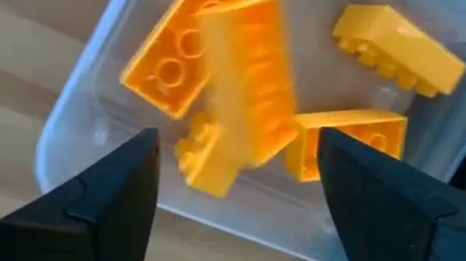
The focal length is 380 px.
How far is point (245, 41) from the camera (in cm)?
14.3
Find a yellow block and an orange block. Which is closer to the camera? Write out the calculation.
Yellow block: at (377, 35), depth ~ 19.0 cm
Orange block: at (165, 73), depth ~ 16.4 cm
Compare the depths: 16.4 < 19.0
Answer: orange block
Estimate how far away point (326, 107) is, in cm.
23.0
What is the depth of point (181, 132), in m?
0.208
